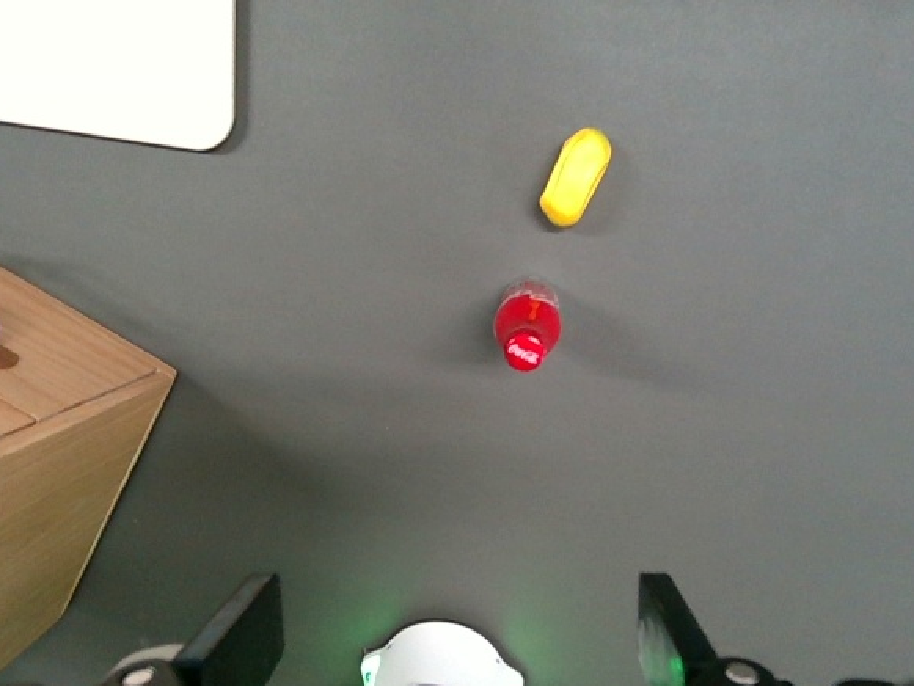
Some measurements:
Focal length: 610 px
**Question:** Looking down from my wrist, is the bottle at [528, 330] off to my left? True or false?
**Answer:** false

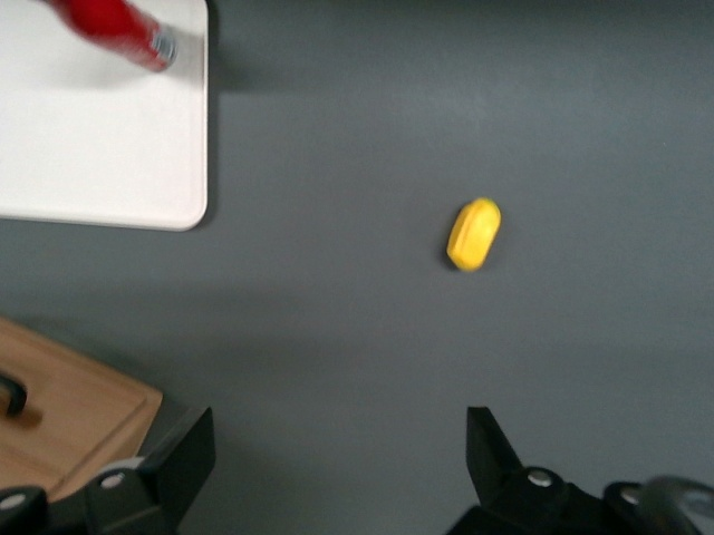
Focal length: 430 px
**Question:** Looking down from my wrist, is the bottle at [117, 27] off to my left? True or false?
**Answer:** true

